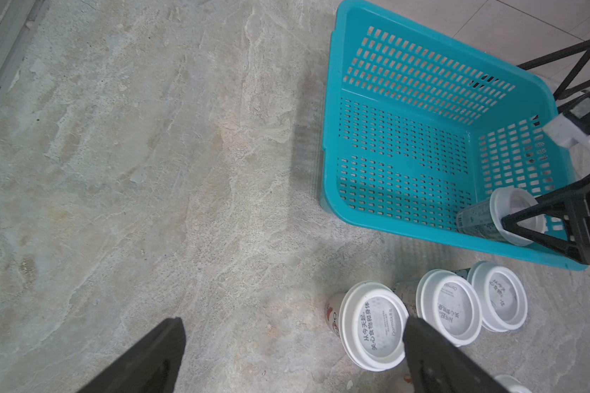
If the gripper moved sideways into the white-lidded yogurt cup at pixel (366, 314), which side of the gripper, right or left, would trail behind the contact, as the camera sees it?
Left.

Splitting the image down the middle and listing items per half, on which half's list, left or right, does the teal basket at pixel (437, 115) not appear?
Left.

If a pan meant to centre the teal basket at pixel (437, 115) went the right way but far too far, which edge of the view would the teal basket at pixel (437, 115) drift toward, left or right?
Left.

